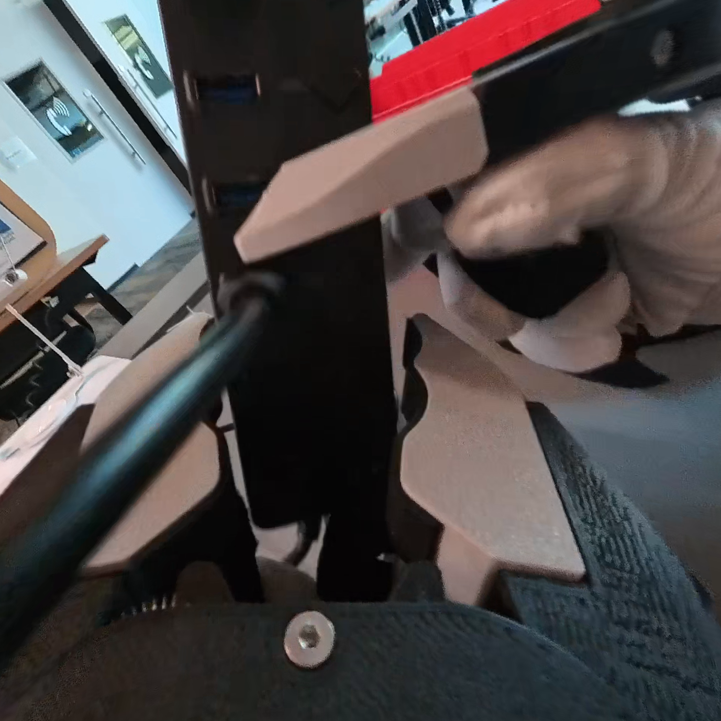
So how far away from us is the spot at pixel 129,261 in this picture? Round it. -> 172 inches
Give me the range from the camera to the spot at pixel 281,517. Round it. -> 5 inches
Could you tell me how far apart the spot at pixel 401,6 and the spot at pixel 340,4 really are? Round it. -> 154 inches
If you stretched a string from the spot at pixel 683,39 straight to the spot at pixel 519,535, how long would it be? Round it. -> 4 inches
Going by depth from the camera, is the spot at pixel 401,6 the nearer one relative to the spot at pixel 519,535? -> nope
